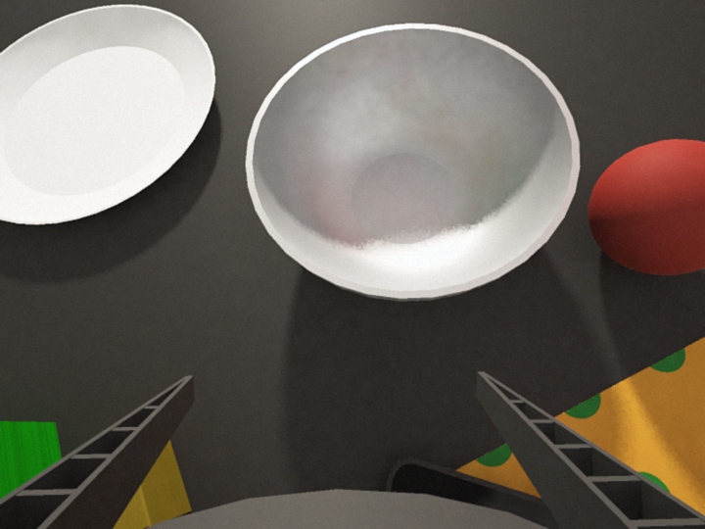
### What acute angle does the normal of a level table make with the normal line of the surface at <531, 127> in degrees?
Roughly 67 degrees.

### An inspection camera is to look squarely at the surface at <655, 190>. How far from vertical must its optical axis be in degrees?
Roughly 37 degrees.

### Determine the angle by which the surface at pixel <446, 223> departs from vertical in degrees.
Roughly 87 degrees.

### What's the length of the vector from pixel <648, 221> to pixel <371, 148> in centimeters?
Roughly 14.2 centimeters.

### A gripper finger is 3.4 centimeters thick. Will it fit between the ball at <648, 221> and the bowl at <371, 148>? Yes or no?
No.

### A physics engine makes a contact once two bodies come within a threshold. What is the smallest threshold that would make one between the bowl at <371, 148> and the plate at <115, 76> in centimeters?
Roughly 6.3 centimeters.

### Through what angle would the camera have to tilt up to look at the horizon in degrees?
Roughly 68 degrees.

